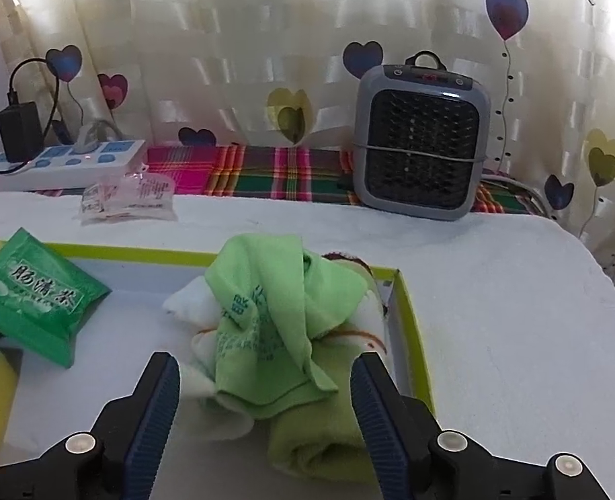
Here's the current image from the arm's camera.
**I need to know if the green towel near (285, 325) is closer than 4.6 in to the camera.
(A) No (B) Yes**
(A)

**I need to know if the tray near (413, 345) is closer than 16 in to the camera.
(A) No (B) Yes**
(B)

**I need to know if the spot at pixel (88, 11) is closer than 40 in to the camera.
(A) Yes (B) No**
(A)

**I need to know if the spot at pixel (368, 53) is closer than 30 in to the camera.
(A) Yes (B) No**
(A)

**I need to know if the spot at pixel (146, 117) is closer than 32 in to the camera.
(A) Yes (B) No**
(A)

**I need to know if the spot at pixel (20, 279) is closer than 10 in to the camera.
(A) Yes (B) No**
(A)

